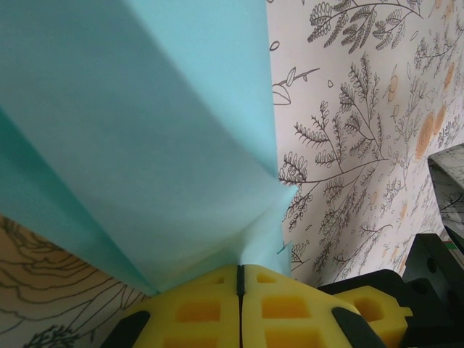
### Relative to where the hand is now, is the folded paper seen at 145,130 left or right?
left

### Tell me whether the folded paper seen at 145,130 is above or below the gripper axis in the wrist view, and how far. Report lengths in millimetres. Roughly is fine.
up 54

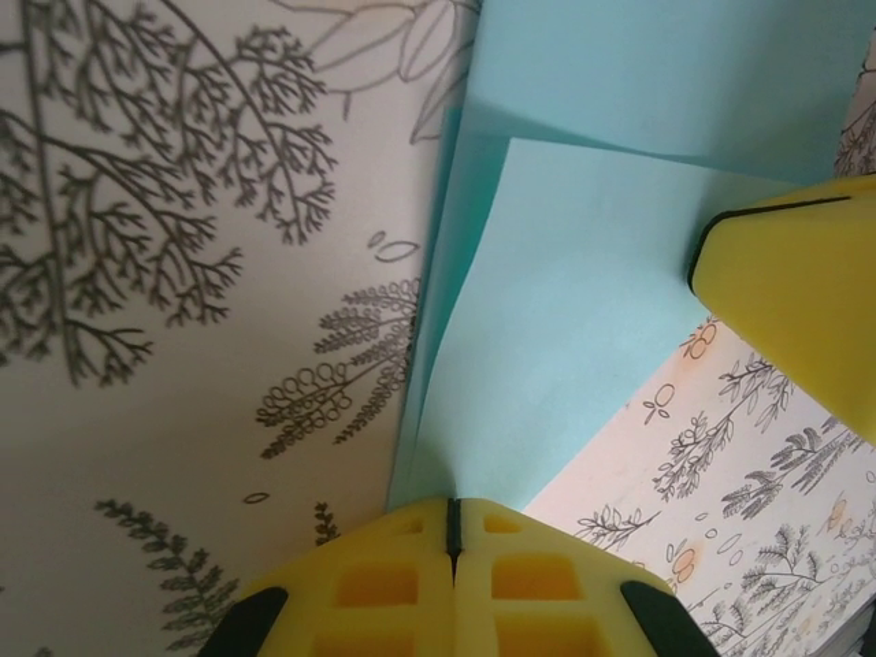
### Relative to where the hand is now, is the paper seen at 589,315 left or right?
right

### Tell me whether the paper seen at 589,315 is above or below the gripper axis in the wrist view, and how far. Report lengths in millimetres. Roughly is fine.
up 33

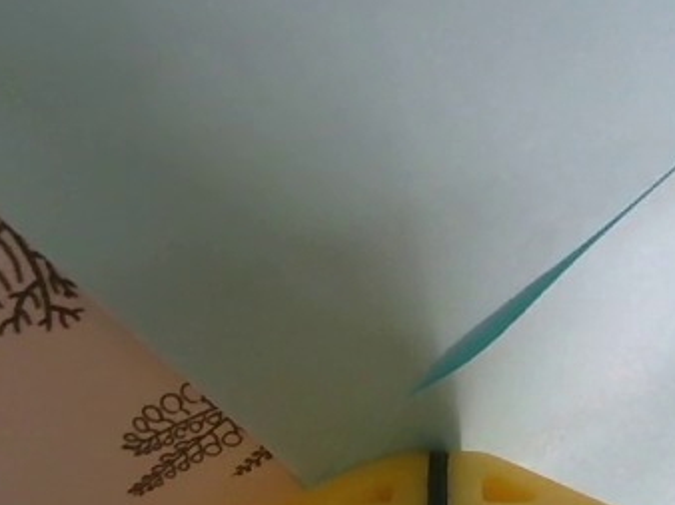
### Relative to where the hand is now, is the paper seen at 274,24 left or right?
left

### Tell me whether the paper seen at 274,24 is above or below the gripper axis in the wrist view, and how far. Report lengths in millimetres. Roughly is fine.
up 57

